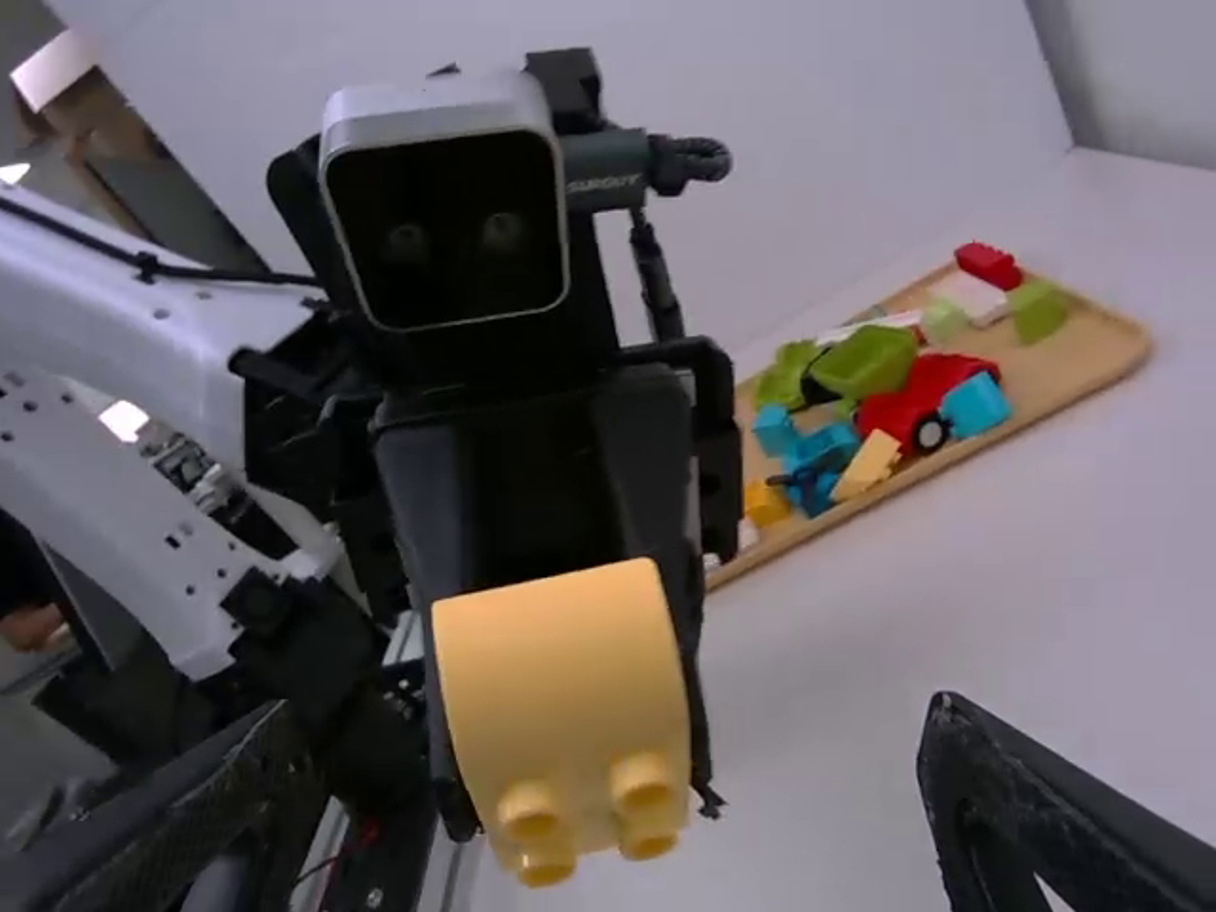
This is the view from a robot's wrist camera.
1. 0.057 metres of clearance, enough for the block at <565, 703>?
Yes.
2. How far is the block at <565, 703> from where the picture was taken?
Roughly 10.1 centimetres.
